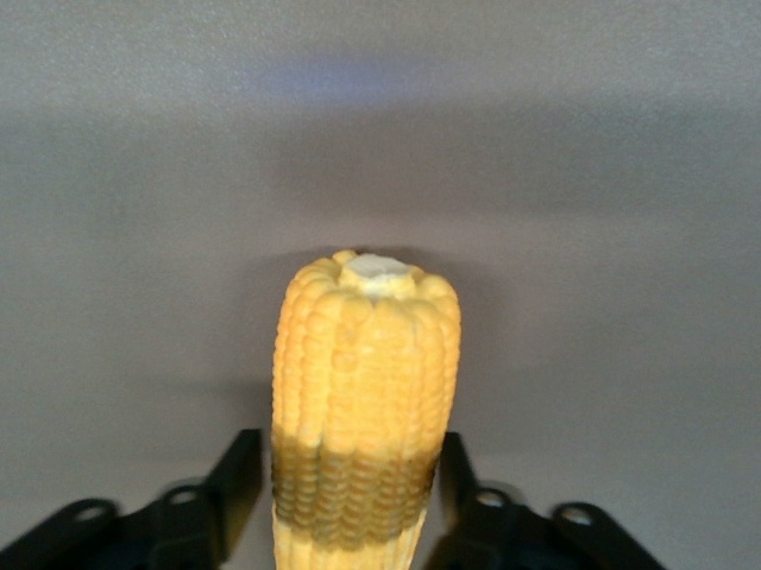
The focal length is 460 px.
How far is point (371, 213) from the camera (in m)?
0.140
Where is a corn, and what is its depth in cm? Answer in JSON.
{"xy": [369, 329], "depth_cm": 10.8}
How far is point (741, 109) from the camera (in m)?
0.129
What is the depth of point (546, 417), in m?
0.167
